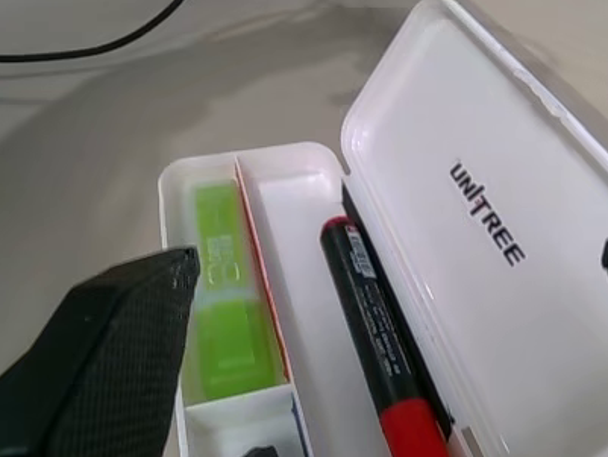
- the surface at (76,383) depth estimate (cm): 6.3
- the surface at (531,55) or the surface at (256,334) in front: surface at (256,334)
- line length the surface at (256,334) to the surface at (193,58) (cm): 24.3
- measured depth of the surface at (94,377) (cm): 6.5
